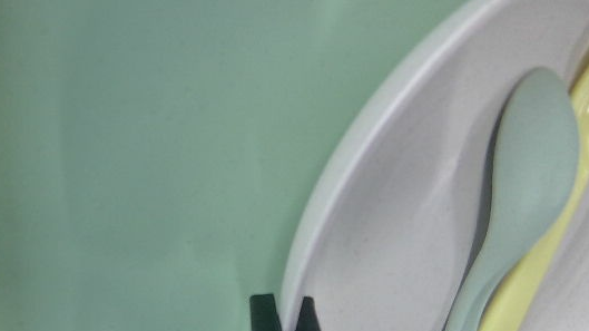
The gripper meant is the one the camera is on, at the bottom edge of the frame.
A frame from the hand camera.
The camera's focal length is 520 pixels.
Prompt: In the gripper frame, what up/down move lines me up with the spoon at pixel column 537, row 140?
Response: 0.056 metres up

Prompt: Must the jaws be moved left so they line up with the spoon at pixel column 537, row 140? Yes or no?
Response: No

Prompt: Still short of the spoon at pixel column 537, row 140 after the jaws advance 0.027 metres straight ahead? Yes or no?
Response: No

